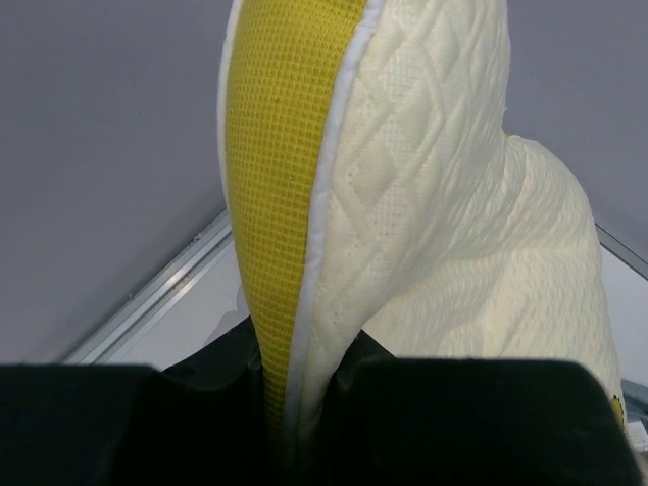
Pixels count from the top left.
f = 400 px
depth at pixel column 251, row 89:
7.8 cm
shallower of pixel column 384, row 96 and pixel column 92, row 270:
pixel column 384, row 96
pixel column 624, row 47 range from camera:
41.6 cm
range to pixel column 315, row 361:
8.2 cm
